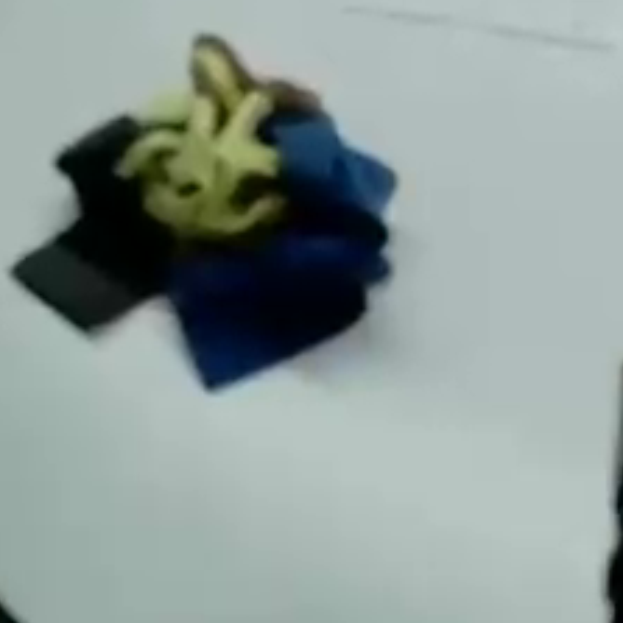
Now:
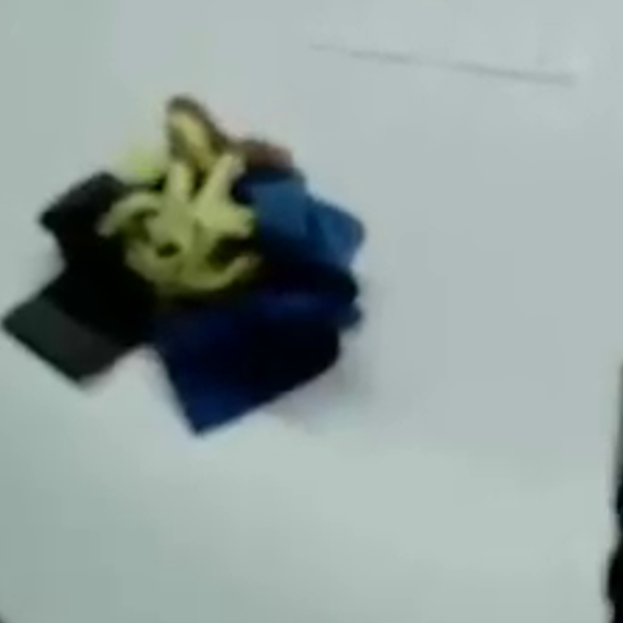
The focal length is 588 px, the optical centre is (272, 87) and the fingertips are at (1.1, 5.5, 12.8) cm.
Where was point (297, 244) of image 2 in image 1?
[323, 185]
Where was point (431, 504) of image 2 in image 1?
[458, 472]
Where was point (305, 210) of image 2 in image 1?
[333, 153]
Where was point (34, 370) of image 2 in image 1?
[44, 320]
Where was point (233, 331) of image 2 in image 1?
[252, 278]
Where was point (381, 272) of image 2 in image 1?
[412, 224]
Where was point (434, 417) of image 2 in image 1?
[464, 379]
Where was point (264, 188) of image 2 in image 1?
[290, 129]
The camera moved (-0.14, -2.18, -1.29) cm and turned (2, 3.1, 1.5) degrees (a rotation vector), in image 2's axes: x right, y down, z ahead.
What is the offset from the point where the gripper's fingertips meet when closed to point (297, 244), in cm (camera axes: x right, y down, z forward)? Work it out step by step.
In image 1: (323, 185)
Lens distortion: too large to triangulate
Depth by eye ~ 26.4 cm
Right of the camera ~ 1.1 cm
Down from the camera ~ 7.2 cm
From the fingertips = (right, down, depth) - fingertips = (1.1, 7.2, 26.4) - (1.1, 5.5, 12.8) = (0.0, 1.7, 13.6) cm
Is that point where the fingertips would close? no
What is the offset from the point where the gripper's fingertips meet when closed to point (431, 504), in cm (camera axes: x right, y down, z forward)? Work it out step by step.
In image 1: (458, 472)
Lens distortion: too large to triangulate
Depth by eye ~ 19.1 cm
Right of the camera ~ 6.5 cm
Down from the camera ~ 17.2 cm
From the fingertips = (right, down, depth) - fingertips = (6.5, 17.2, 19.1) - (1.1, 5.5, 12.8) = (5.4, 11.7, 6.3) cm
Is that point where the fingertips would close? no
